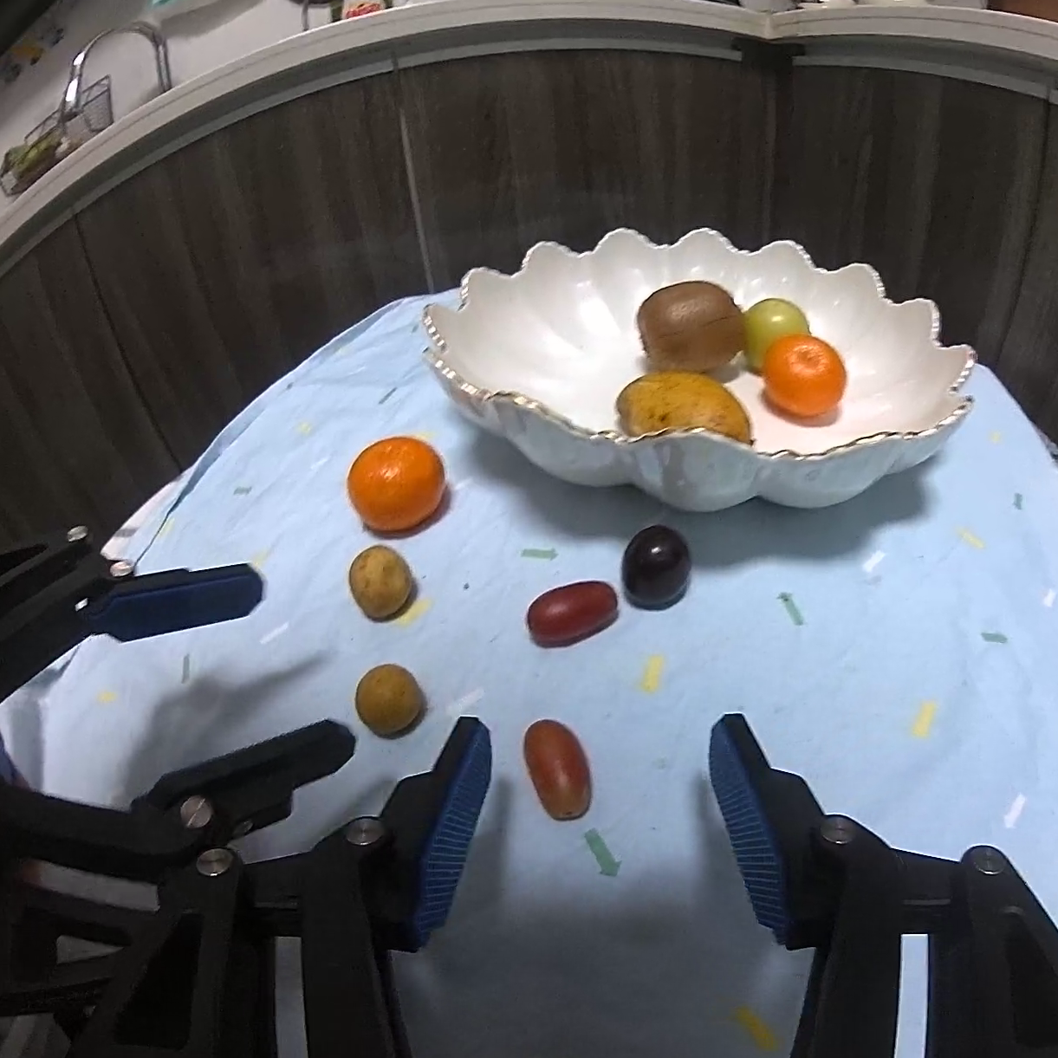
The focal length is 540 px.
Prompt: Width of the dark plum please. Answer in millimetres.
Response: 25 millimeters

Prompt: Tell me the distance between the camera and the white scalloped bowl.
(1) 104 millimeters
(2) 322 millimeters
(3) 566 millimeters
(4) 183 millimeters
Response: (2)

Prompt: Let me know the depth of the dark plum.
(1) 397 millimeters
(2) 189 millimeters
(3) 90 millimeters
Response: (2)

